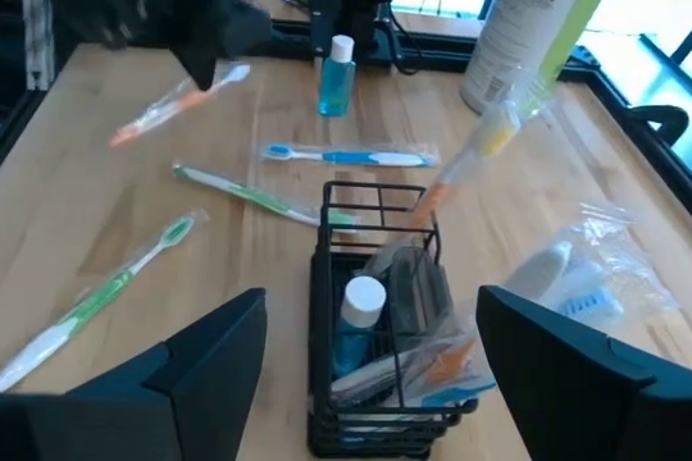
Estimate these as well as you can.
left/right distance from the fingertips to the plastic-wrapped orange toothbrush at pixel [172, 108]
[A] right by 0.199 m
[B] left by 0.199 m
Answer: B
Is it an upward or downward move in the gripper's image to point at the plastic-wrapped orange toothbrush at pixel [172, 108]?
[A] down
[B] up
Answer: B
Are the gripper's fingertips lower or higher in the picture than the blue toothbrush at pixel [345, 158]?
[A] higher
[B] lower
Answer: B
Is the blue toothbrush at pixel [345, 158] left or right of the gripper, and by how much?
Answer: left by 0.006 m
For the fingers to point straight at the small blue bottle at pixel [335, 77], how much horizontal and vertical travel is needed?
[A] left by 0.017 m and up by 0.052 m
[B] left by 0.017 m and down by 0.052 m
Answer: A
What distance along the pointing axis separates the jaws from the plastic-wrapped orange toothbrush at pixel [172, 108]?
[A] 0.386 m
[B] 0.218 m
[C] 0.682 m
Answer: A
